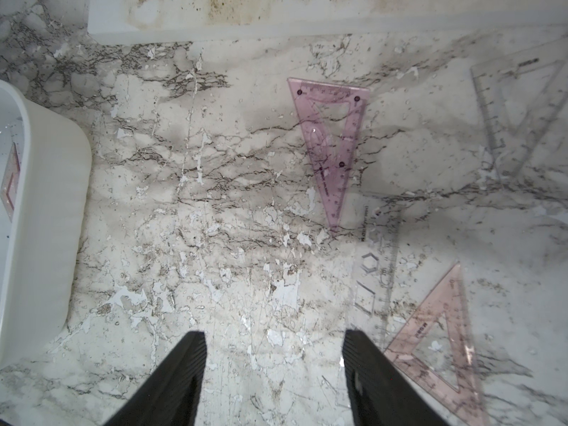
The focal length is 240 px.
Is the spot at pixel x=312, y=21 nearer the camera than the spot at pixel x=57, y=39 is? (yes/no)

Yes

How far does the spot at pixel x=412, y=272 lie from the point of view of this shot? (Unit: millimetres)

188

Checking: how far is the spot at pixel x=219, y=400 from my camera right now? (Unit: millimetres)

211

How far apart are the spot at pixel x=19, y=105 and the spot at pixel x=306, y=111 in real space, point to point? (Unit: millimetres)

226

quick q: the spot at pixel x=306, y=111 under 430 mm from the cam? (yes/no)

Yes

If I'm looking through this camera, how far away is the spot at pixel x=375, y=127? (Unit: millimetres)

193

